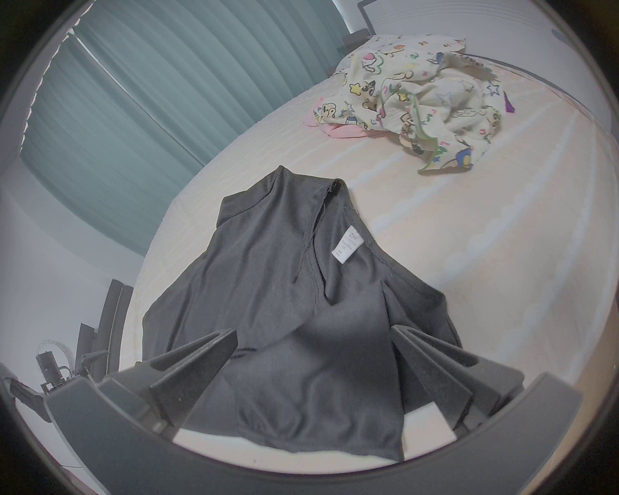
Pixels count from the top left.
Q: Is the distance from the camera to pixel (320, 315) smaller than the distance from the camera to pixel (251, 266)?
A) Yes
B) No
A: A
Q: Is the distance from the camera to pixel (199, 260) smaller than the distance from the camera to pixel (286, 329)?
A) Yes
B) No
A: B
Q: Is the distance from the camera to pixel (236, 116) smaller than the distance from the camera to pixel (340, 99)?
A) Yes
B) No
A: B
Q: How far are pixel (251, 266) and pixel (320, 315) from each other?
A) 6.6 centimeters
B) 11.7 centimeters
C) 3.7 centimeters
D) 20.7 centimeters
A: B
